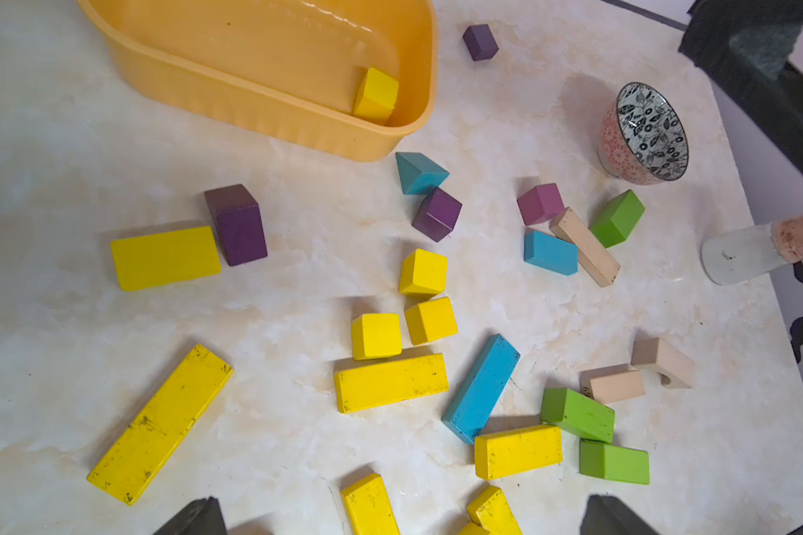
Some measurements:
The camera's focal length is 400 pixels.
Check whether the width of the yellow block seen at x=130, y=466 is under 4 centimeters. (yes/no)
Yes.

